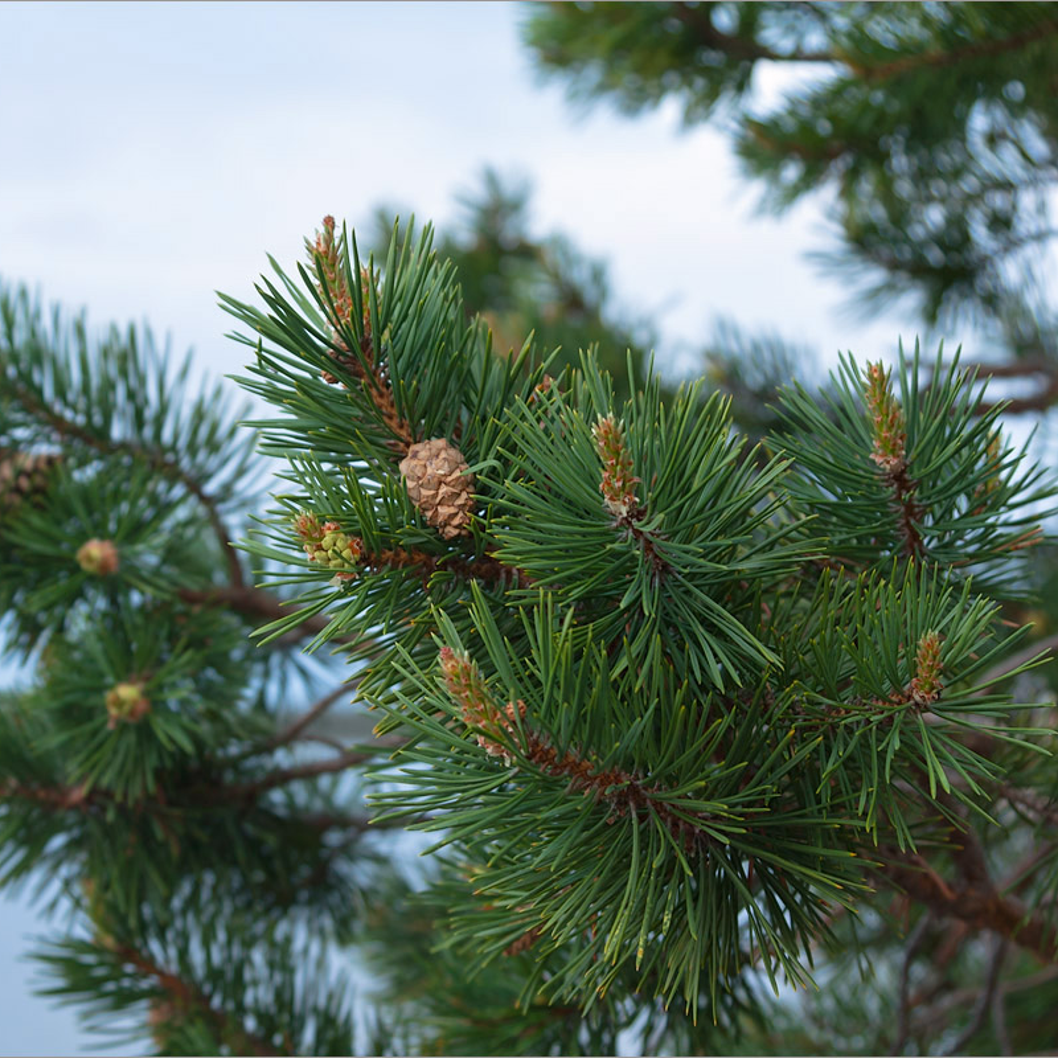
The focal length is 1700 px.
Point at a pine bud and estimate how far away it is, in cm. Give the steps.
Position in the image: (478, 702)
Opposite edges: (442, 647), (512, 758)
Apparent span = sqrt((512 - 442)^2 + (758 - 647)^2) = 131 px
True span ≈ 4.7 cm
Depth = focal length * true span / apparent span = 1700 * 4.7 / 131 = 61.0 cm
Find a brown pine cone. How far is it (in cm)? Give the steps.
Position in the image: (441, 486)
Opposite edges: (422, 442), (459, 534)
Apparent span = sqrt((459 - 422)^2 + (534 - 442)^2) = 99 px
True span ≈ 3.9 cm
Depth = focal length * true span / apparent span = 1700 * 3.9 / 99 = 67.0 cm
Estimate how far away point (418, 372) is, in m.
0.680
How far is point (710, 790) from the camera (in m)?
0.656
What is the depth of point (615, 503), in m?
0.634
